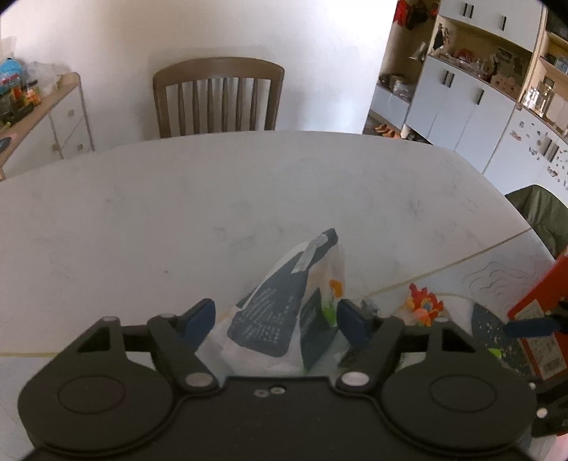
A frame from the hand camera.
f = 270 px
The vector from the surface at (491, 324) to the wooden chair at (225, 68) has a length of 961 mm.
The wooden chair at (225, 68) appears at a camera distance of 747 mm.
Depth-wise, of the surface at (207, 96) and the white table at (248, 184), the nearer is the white table at (248, 184).
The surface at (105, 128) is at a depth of 822 mm.
